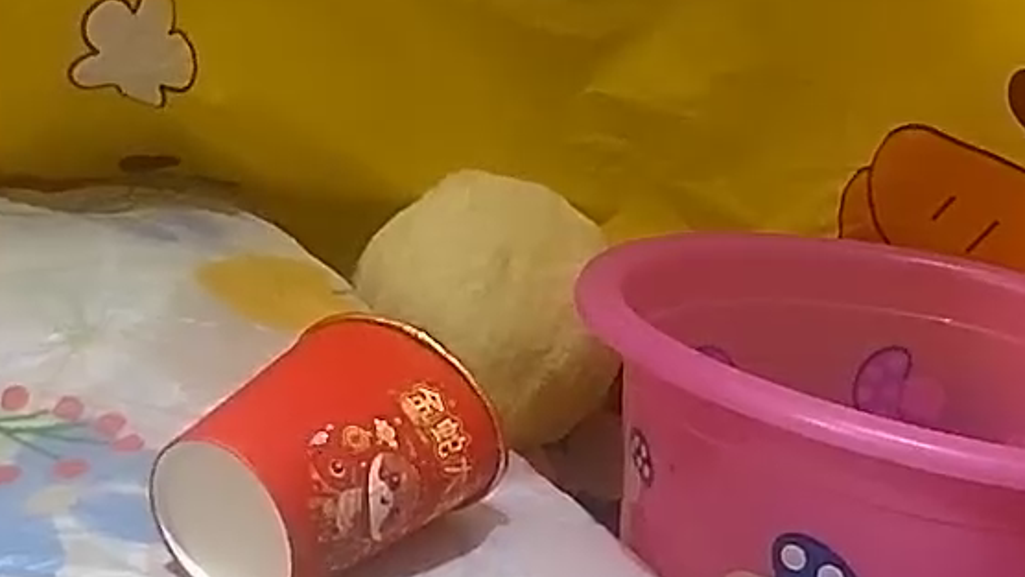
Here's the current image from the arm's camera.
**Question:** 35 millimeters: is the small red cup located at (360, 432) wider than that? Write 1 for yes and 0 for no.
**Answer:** 1

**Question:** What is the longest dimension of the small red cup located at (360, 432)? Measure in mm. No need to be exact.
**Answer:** 99

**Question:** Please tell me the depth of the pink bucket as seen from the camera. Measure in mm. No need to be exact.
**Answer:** 245

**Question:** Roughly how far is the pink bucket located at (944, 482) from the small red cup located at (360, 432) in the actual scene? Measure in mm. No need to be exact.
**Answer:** 152

